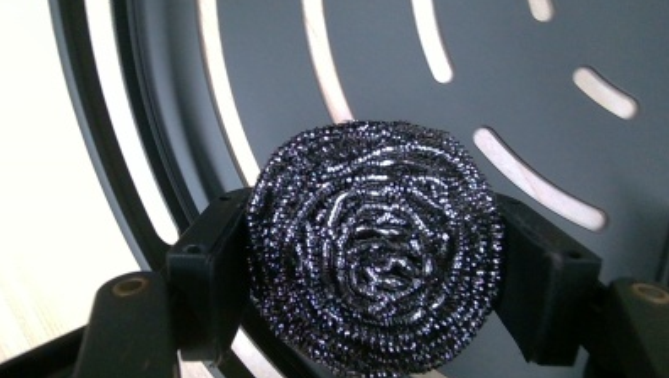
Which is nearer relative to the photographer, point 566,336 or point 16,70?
point 566,336

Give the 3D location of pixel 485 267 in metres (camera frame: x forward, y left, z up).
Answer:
(0.070, -0.029, -0.015)

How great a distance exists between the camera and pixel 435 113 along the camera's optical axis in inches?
5.42

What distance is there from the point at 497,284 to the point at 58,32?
17.9 cm

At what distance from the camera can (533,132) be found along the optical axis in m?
0.136

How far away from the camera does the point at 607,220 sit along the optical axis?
0.446 ft

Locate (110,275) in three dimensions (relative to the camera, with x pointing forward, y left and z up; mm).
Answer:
(149, 92, -36)

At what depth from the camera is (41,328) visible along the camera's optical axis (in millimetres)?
152

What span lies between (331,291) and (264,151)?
0.086 m

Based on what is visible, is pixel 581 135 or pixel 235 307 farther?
pixel 581 135

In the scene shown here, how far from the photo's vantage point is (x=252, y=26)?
5.47 inches

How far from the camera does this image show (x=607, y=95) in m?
0.134

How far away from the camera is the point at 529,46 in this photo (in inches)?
5.30

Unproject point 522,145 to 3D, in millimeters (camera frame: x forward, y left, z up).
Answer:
(136, -69, 16)

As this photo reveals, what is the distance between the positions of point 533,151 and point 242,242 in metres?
0.112

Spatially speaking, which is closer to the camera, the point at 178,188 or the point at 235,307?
the point at 235,307

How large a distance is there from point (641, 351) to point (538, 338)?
0.060ft

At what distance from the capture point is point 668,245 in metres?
0.134

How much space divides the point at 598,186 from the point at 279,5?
136 mm

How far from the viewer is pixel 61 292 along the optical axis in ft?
0.494

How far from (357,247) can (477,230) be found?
2.3cm
